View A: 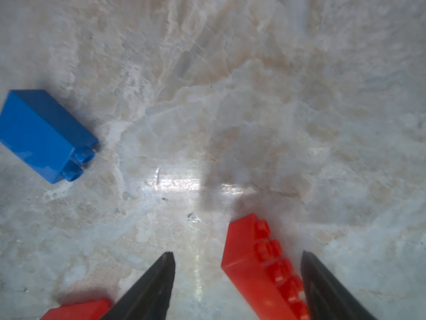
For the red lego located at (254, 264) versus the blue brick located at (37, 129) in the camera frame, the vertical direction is down.
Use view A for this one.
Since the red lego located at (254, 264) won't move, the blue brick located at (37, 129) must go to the right in the image to meet it.
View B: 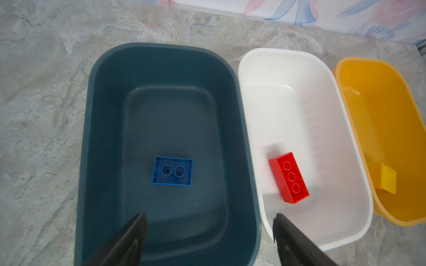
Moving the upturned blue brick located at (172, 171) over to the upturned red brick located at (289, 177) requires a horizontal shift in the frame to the right.
